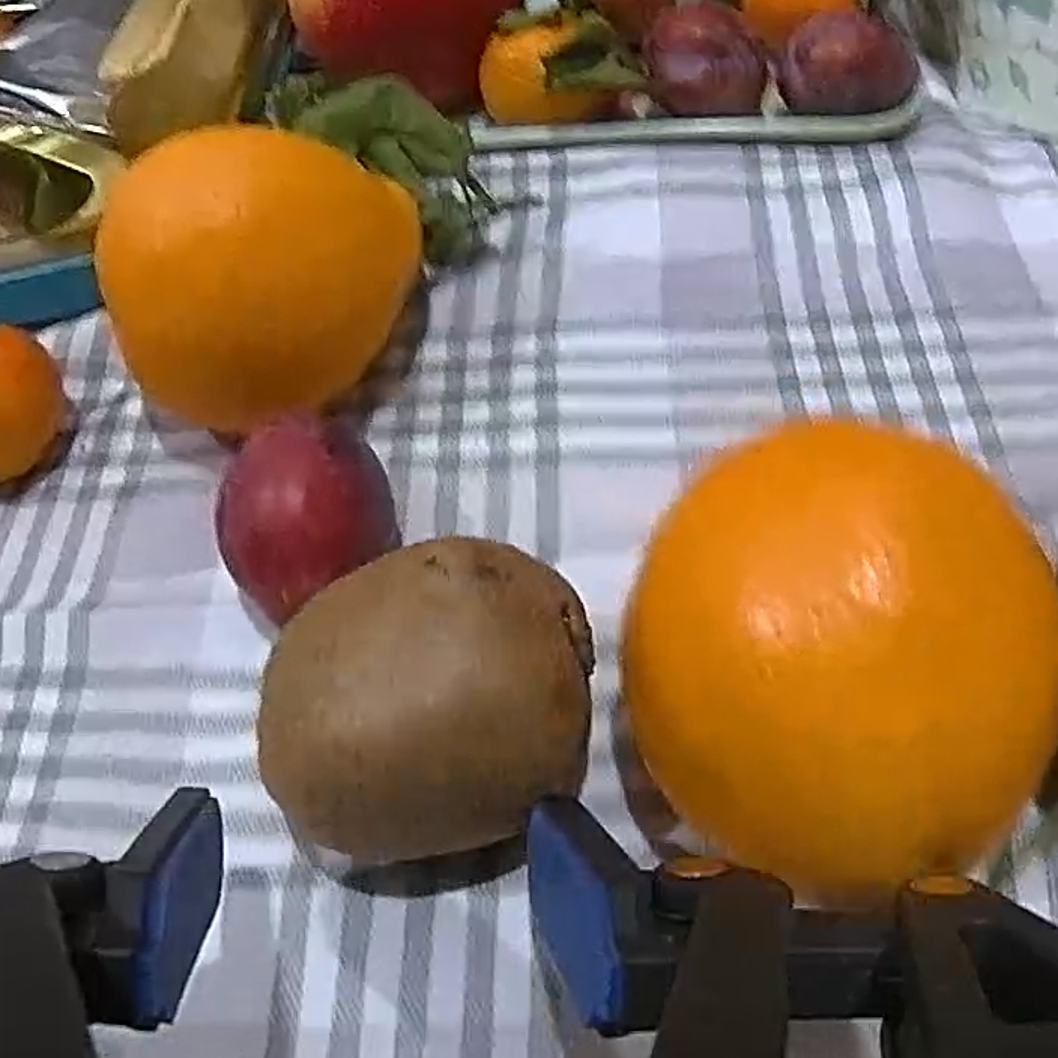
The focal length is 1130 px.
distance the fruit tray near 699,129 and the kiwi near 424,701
My estimate is 21 centimeters.

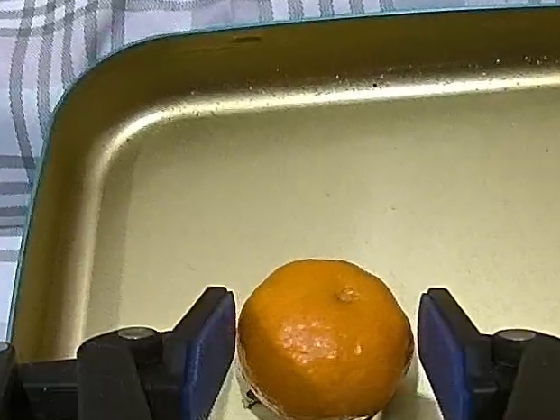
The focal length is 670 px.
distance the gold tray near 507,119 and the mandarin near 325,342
My estimate is 12 centimeters.

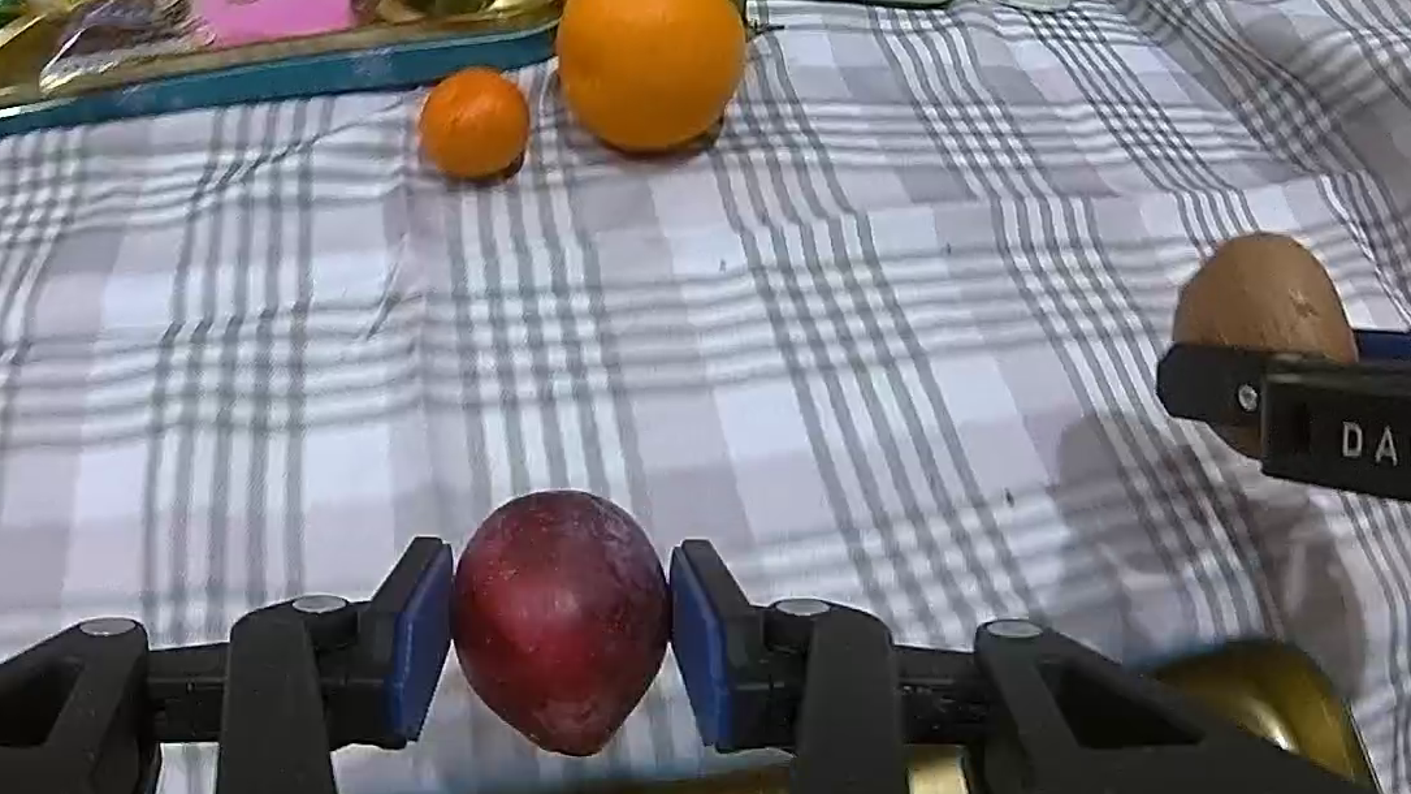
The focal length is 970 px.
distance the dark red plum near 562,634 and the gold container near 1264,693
My estimate is 23 centimeters.

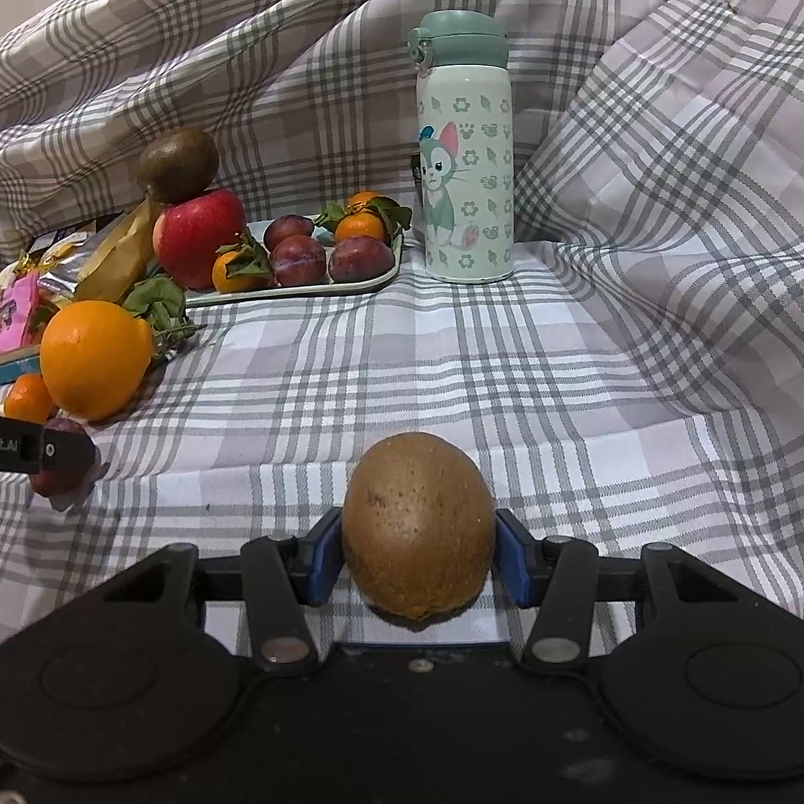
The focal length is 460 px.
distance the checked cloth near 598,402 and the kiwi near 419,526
My estimate is 14 centimeters.

